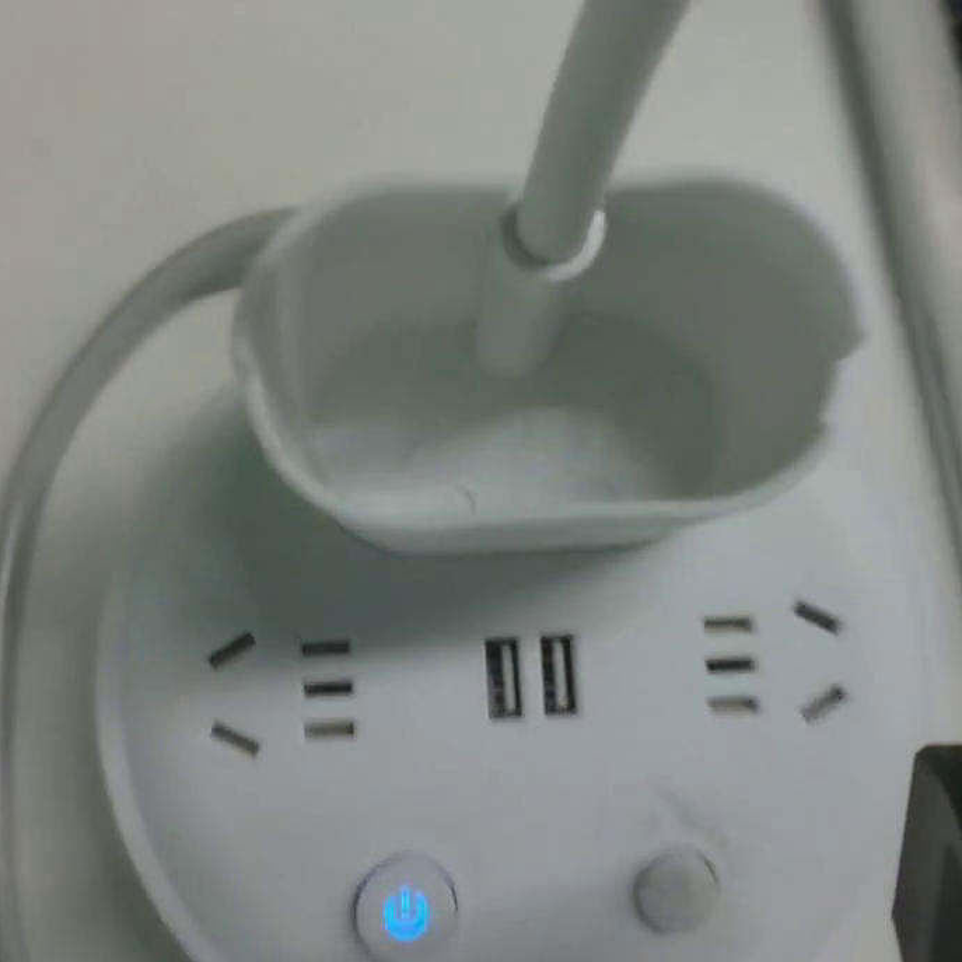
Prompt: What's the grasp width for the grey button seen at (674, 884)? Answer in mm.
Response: Approximately 13 millimetres.

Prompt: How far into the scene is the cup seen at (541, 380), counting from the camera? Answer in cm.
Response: Approximately 19.7 centimetres.

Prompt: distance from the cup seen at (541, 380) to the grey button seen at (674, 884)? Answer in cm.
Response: Approximately 8.2 centimetres.

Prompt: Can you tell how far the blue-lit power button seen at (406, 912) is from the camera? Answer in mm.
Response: Approximately 195 millimetres.

